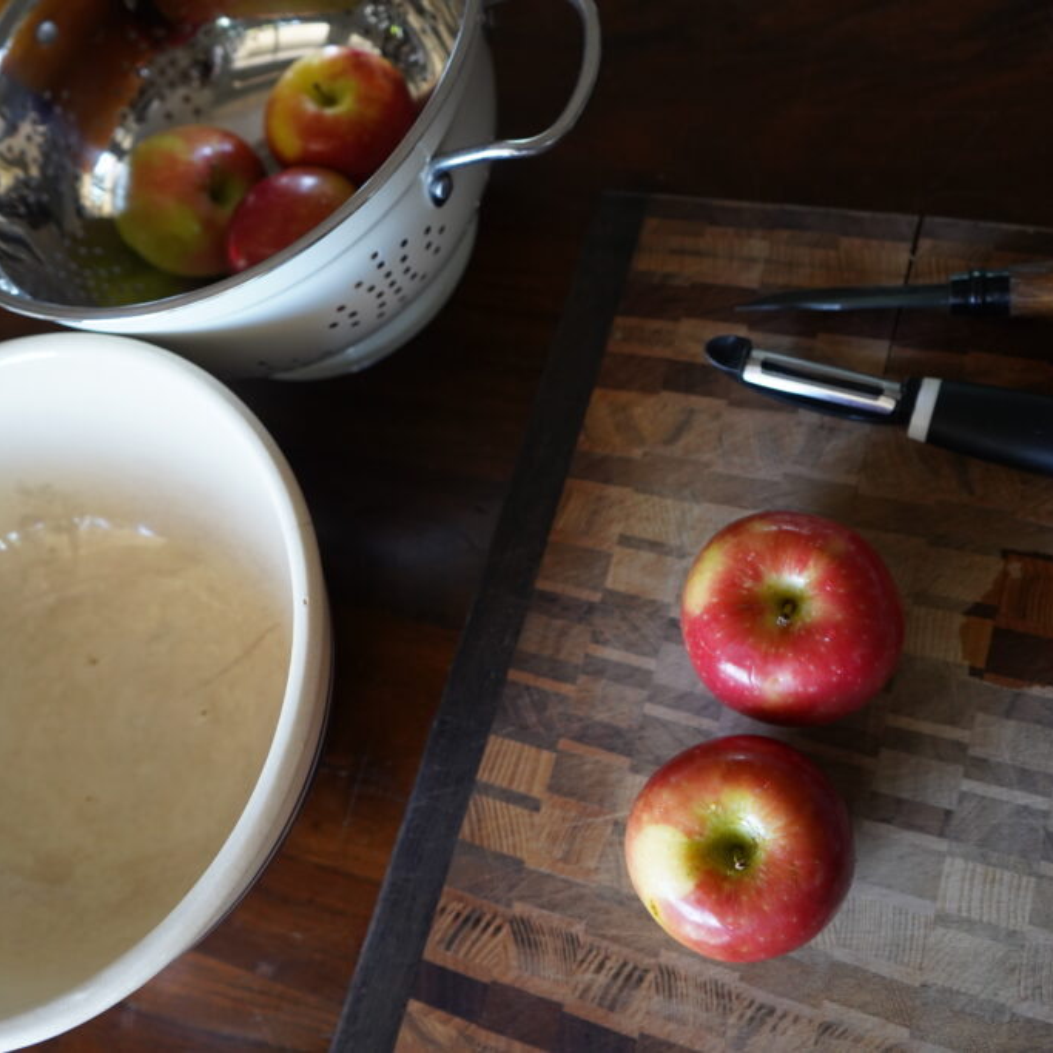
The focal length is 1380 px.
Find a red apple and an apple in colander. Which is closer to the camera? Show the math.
Red apple: at (740, 848), depth ≈ 44.6 cm
Apple in colander: at (185, 198), depth ≈ 54.8 cm
Depths: 44.6 < 54.8
Answer: red apple
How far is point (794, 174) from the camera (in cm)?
55.4
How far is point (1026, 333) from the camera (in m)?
0.51
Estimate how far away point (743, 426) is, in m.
0.52
